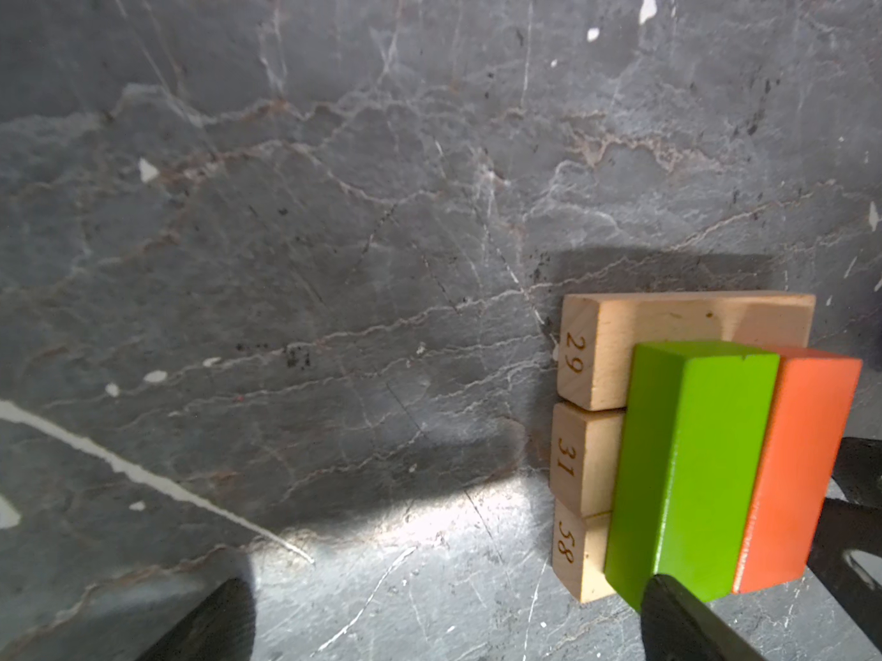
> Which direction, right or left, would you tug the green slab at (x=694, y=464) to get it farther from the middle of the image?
right
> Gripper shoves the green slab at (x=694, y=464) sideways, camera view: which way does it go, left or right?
right
